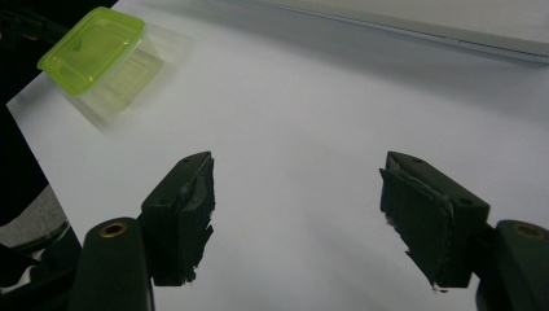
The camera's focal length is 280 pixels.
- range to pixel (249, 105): 25.6 cm
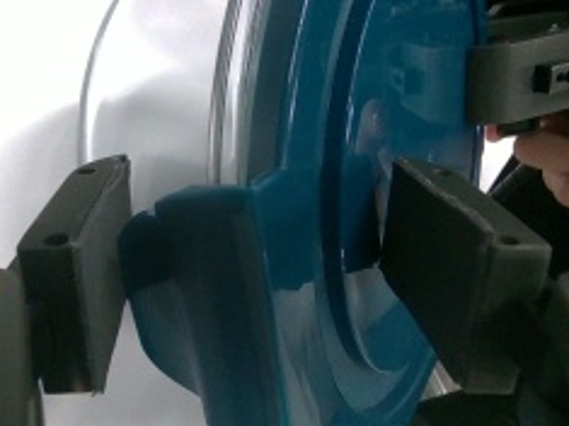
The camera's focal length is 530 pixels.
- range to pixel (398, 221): 10.9 cm
